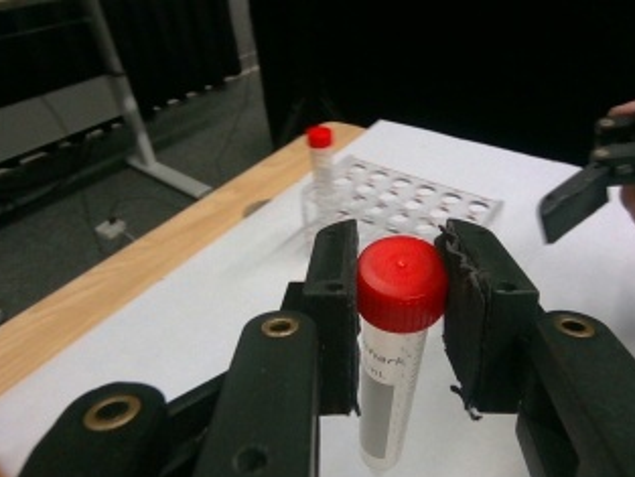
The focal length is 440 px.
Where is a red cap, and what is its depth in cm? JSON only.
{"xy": [402, 283], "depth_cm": 9.0}
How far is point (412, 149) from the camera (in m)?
0.582
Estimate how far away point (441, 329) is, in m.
0.347
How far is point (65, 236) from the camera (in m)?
1.437
